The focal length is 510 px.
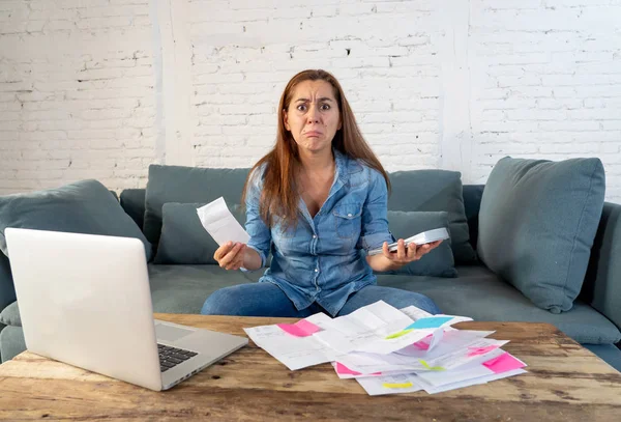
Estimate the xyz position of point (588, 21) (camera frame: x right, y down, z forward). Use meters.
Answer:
(1.41, -0.96, 2.62)

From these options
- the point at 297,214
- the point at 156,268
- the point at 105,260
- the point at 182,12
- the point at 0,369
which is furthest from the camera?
the point at 182,12

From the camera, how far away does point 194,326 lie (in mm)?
1244

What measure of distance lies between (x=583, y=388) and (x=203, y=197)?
197 cm

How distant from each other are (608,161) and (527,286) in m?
1.31

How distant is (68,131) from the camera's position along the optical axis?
3.10 metres

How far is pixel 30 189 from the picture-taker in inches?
125

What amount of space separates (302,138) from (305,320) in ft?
2.33

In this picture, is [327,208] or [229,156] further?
[229,156]

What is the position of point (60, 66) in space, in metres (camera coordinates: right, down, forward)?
(-1.48, -0.85, 3.05)

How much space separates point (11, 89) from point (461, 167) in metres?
2.69

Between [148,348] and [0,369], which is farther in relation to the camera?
[0,369]

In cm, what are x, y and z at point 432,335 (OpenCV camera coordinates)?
(22, 23, 95)

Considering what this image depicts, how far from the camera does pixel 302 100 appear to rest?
1725mm

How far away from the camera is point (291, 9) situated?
2.81m

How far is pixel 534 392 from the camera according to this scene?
865 millimetres

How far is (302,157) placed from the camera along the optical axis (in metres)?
1.84

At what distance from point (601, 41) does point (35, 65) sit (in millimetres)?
3155

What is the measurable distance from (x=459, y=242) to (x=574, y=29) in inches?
50.5

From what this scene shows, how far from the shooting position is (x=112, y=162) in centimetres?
308

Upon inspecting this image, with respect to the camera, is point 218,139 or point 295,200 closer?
point 295,200

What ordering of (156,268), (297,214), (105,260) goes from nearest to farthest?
1. (105,260)
2. (297,214)
3. (156,268)

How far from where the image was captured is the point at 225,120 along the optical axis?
2.93m
